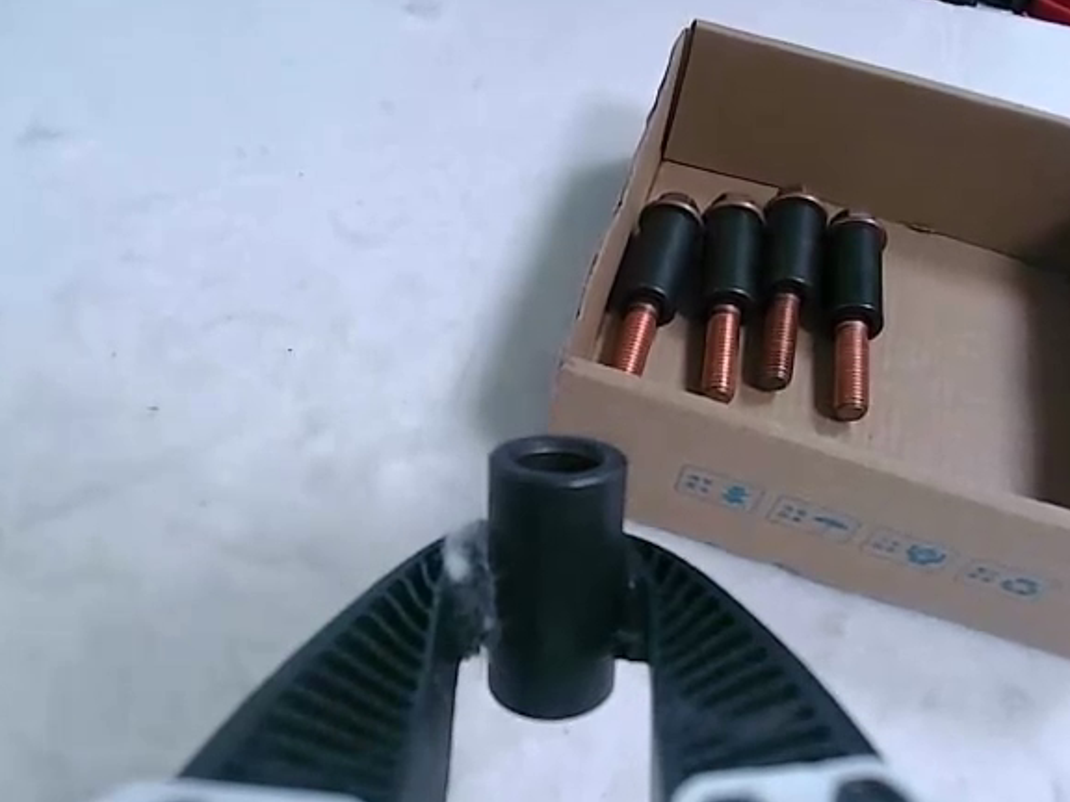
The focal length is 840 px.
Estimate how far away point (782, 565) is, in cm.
19.9
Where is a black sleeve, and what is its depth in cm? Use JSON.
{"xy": [554, 572], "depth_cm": 11.6}
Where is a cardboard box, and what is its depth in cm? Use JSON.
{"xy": [859, 517], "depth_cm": 17.7}
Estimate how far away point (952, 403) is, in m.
0.231
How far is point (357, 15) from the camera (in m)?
0.308
